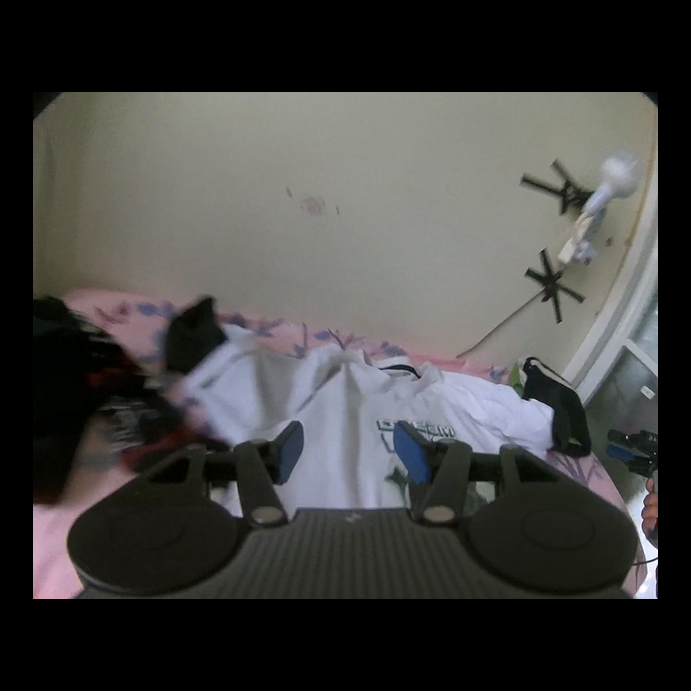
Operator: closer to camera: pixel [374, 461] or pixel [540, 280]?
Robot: Pixel [374, 461].
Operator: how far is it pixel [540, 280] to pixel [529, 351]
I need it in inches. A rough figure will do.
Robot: 7 inches.
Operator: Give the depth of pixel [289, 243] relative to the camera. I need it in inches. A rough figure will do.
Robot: 16 inches.
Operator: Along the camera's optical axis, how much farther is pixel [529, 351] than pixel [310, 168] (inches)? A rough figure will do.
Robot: 11 inches.
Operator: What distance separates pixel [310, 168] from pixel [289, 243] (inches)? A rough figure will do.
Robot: 5 inches.
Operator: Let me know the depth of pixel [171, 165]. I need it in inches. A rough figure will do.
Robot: 11 inches.
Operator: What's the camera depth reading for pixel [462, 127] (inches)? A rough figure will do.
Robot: 13 inches.
